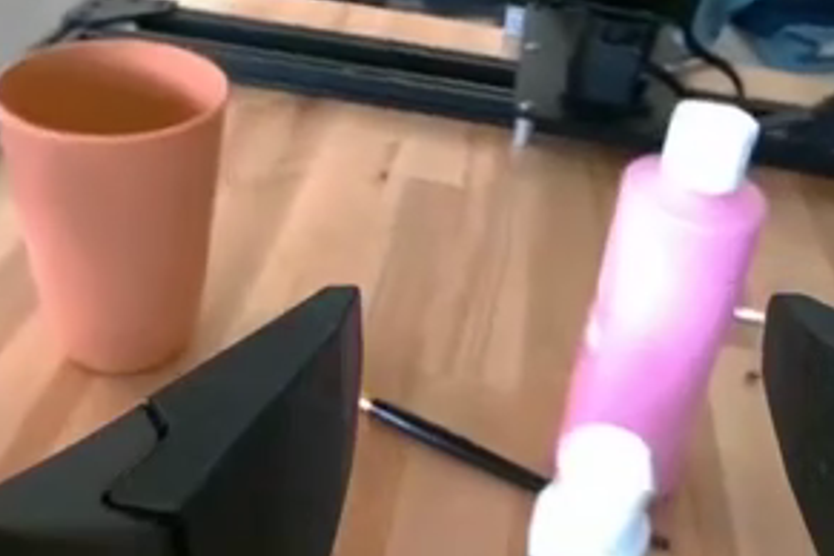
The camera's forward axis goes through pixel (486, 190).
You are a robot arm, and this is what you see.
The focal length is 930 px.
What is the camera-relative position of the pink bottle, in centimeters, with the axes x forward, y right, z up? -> (30.2, 6.7, -0.5)
